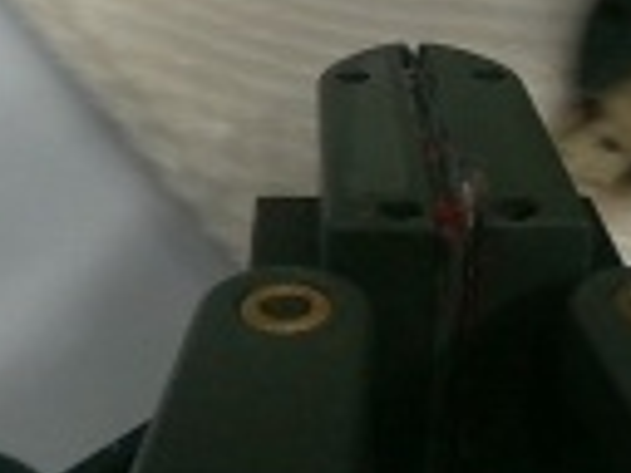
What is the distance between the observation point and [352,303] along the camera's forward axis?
73 mm

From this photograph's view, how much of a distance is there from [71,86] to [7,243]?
21 millimetres

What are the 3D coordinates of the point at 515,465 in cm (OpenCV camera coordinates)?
(1.5, 1.7, 8.2)

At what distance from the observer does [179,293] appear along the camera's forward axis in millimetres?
121

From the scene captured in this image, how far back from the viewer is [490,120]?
0.089m

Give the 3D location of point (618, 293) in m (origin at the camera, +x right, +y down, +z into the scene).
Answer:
(0.021, 0.004, 0.074)

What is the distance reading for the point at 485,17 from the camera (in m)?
0.137

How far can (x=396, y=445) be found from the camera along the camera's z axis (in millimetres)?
81

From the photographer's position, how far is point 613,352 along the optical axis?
6.9cm

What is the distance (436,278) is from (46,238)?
57mm

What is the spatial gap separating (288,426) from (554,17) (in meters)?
0.091

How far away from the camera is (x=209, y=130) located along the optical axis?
0.408ft

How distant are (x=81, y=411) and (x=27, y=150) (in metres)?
0.031

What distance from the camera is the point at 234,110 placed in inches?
4.95

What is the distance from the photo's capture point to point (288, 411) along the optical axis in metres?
0.064

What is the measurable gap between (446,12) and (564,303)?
68 mm

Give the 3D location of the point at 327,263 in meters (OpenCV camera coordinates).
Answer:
(0.001, 0.002, 0.078)
